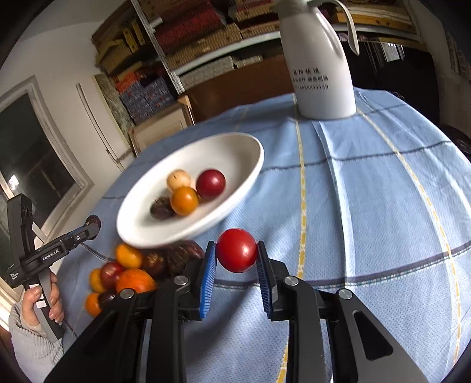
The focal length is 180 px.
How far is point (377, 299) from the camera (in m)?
0.089
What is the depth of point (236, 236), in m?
0.116
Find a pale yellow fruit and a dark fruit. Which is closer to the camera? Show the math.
Pale yellow fruit: at (178, 179), depth ≈ 26.6 cm
Dark fruit: at (161, 207), depth ≈ 23.4 cm
Depths: 23.4 < 26.6
Closer: dark fruit
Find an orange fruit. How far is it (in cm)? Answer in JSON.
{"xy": [184, 201], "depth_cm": 21.9}
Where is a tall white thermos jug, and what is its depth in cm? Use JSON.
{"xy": [319, 64], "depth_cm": 24.1}
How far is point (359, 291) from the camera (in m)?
0.102
